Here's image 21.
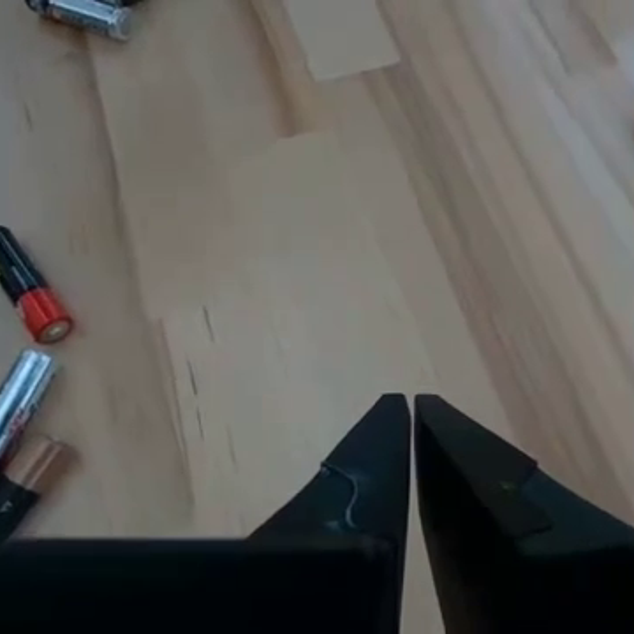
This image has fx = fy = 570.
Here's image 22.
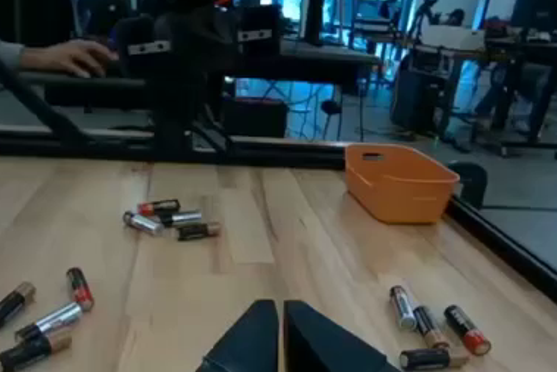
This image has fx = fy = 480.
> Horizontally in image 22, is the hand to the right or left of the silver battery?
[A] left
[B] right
B
